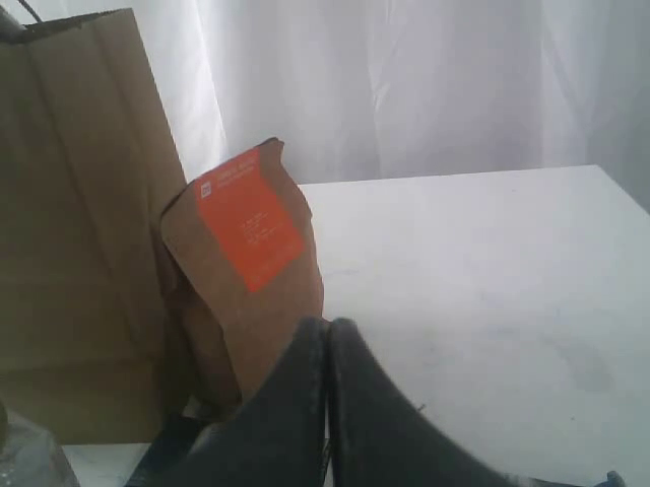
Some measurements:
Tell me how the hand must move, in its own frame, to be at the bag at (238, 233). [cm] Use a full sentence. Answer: Using the gripper's own axes, the move from the fingertips to the bag at (238, 233) is 5.7 centimetres left, 5.1 centimetres down and 21.1 centimetres forward.
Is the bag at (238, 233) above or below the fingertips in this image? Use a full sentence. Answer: In the image, the bag at (238, 233) is above the fingertips.
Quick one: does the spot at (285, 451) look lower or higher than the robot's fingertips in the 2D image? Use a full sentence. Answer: In the 2D image, the spot at (285, 451) appears lower than the robot's fingertips.
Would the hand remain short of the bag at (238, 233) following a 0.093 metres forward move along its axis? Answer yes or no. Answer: Yes
